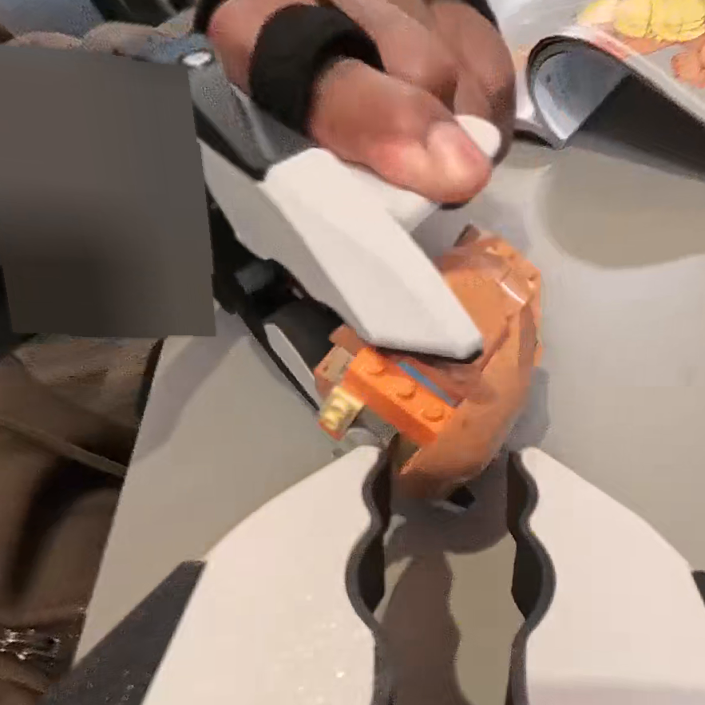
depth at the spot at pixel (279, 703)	0.07 m
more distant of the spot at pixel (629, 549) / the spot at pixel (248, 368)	the spot at pixel (248, 368)
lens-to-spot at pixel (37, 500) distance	0.26 m
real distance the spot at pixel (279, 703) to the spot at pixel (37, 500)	0.22 m
